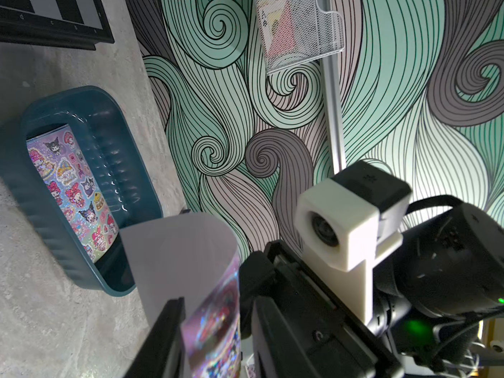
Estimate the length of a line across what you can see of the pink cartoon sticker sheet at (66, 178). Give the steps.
Actual size: about 17.2 cm
Edge pixels: (45, 133), (103, 253)
Size in the image = sqrt((103 - 45)^2 + (253 - 133)^2) = 133 px
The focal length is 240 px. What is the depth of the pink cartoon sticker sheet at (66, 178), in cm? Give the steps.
Depth = focal length * actual size / size in the image = 240 * 17.2 / 133 = 31.0 cm
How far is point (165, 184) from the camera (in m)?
0.58
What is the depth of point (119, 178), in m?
0.40
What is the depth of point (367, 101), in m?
0.56
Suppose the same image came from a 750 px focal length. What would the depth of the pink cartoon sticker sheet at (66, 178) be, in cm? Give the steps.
Depth = focal length * actual size / size in the image = 750 * 17.2 / 133 = 97.0 cm
